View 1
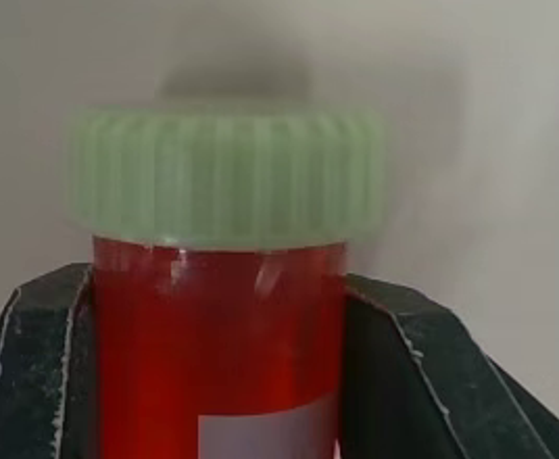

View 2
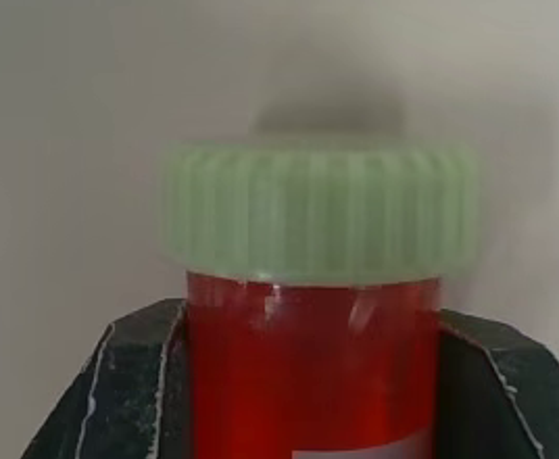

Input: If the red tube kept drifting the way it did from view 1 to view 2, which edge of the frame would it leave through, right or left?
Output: Right.
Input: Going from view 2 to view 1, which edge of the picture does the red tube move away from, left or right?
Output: Right.
